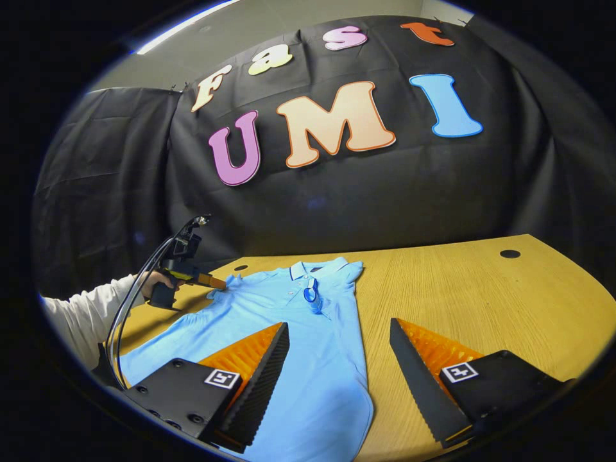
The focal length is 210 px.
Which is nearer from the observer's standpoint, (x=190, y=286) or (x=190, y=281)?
(x=190, y=281)

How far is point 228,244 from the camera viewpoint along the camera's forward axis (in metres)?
0.893

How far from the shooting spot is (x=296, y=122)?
61.3cm

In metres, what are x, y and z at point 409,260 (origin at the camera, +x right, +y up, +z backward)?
(0.247, -0.084, -0.455)

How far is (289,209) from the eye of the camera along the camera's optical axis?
28.37 inches

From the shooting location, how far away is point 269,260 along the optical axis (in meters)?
0.763

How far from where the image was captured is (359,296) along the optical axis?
351mm

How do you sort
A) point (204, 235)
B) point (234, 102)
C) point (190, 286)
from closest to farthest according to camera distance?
point (190, 286)
point (234, 102)
point (204, 235)

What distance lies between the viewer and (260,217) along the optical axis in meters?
0.781

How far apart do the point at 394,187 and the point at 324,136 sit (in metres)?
0.289

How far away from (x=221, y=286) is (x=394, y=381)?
0.481m

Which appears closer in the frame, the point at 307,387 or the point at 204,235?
the point at 307,387

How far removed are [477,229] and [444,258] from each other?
8.08 inches

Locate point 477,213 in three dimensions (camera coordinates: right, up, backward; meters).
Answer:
(0.491, 0.065, -0.445)

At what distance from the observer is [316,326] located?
28.7 centimetres

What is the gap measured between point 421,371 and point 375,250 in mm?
595

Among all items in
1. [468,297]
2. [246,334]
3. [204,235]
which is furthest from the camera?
[204,235]

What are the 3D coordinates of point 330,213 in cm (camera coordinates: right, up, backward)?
(7.4, 6.6, -66.3)

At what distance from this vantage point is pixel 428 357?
2.93 inches

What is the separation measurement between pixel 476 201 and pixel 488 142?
21.7cm

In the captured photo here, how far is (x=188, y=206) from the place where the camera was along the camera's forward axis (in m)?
0.908

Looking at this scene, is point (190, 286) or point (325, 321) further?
point (190, 286)

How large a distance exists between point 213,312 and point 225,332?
0.288 feet
